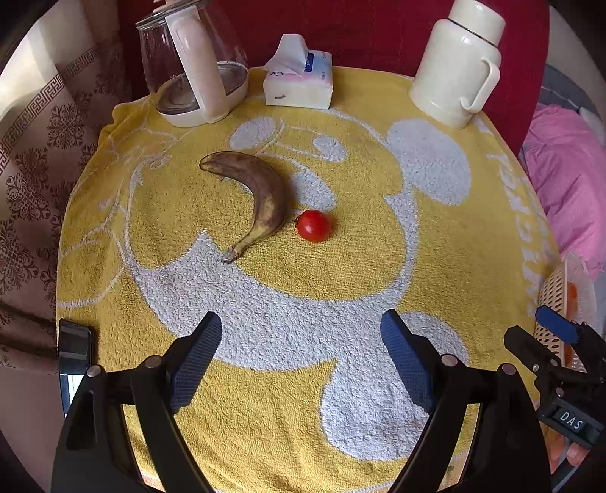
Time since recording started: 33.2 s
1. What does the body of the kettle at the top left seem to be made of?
It seems to be made of clear glass.
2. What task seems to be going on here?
Picking up or moving items on a table
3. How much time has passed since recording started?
33.2 s
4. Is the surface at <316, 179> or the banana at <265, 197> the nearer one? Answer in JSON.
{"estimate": "banana at <265, 197>"}
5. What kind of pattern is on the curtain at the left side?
Dark ornate floral-like motifs
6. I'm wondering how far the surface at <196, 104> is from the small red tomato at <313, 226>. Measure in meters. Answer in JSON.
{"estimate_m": 0.236}
